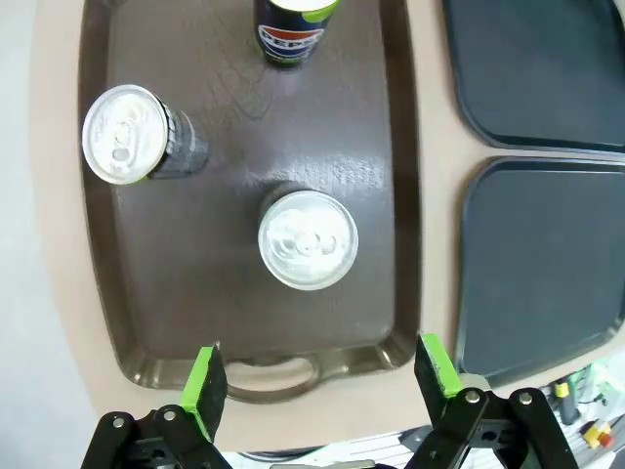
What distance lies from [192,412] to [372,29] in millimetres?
314

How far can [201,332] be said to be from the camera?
316 mm

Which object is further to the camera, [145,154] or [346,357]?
[346,357]

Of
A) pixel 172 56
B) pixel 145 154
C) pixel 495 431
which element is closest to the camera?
pixel 495 431

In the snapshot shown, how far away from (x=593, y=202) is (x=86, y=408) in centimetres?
67.1

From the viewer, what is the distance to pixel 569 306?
36.5 cm

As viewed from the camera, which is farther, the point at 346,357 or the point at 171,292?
the point at 346,357

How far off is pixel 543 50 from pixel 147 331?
516mm

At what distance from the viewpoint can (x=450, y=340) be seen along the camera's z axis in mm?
348

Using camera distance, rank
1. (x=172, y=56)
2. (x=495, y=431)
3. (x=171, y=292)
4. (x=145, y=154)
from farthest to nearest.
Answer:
(x=171, y=292) > (x=172, y=56) > (x=145, y=154) > (x=495, y=431)

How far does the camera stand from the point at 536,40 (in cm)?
29.3

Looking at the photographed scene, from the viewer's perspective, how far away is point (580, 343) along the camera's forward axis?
38.1cm

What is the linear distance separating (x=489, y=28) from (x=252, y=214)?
30.4 centimetres

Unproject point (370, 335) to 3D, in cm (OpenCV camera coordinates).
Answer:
(5.7, 9.4, 33.4)

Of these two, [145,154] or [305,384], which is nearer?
[145,154]

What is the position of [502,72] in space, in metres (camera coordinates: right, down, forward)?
(0.194, -0.169, 0.297)

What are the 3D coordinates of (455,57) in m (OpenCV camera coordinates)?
(0.137, -0.173, 0.289)

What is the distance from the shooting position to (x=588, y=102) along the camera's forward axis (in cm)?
31.3

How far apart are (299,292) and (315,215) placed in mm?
149

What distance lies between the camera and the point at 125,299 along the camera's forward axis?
0.979 feet

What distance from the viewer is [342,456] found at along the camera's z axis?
1.762 ft

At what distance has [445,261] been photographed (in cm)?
32.9

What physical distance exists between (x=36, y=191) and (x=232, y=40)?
237 millimetres
